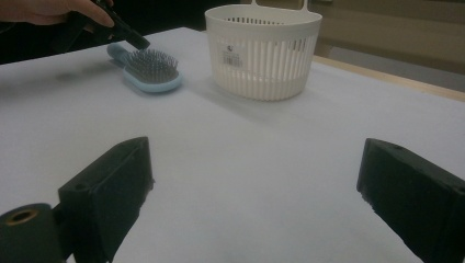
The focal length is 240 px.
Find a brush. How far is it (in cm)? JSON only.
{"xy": [148, 70], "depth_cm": 35.4}
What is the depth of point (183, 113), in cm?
30.7
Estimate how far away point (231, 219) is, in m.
0.185
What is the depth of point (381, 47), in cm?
145.7
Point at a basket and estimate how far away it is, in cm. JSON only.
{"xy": [262, 52], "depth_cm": 28.8}
